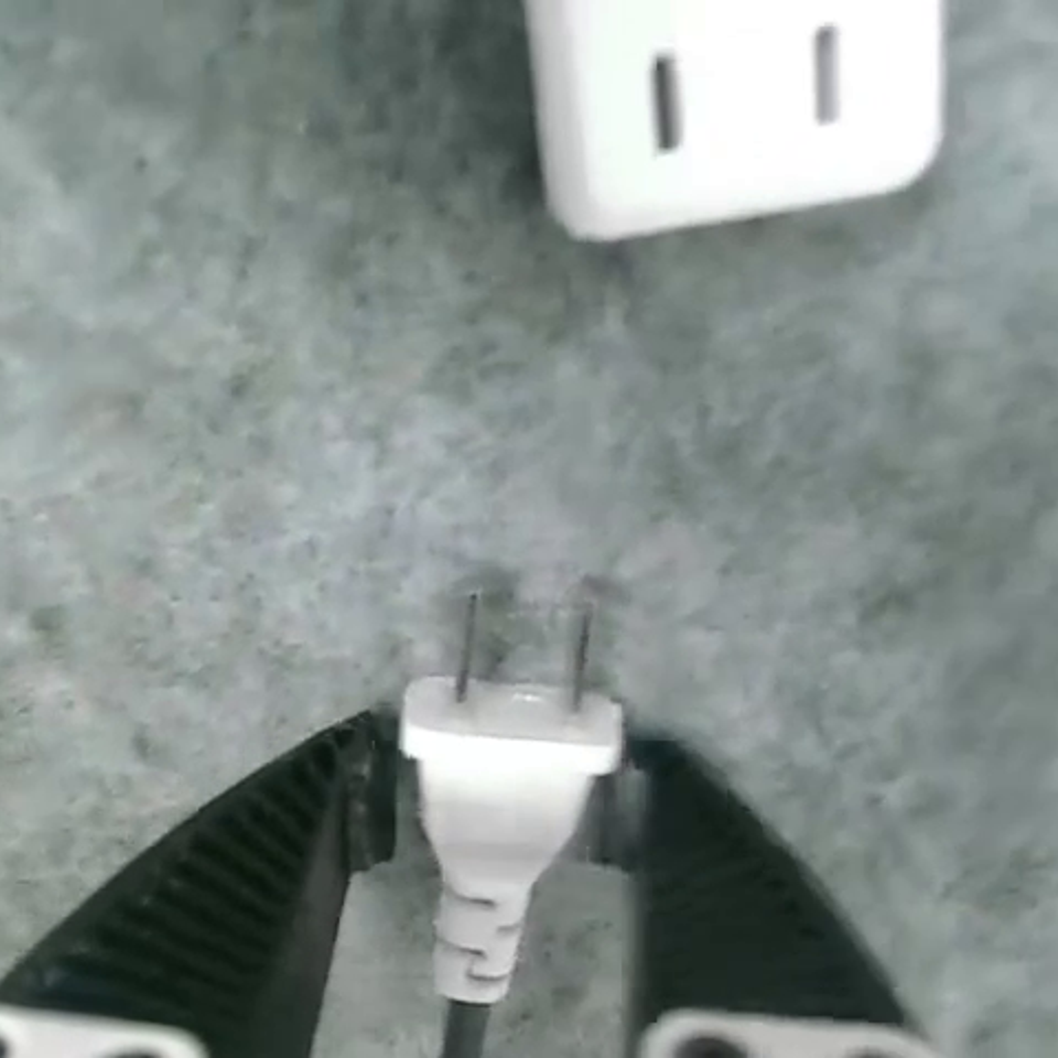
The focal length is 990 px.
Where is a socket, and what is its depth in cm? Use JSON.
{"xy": [737, 111], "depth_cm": 7.3}
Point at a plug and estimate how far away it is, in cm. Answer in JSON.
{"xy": [508, 812], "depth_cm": 11.0}
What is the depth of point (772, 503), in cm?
10.8
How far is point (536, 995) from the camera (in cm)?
14.6
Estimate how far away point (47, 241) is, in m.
0.100
